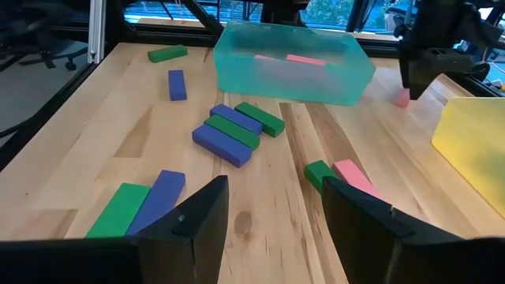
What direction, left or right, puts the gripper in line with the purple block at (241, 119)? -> Left.
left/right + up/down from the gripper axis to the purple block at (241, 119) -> Left 3.3cm; down 3.7cm.
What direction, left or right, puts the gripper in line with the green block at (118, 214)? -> Left.
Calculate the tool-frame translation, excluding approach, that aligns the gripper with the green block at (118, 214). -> Left 13.2cm; down 8.2cm.
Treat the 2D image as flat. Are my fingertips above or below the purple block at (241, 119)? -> Below.
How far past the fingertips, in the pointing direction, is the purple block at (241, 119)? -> 23.9cm.
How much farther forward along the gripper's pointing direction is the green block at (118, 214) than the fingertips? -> 9.1cm.
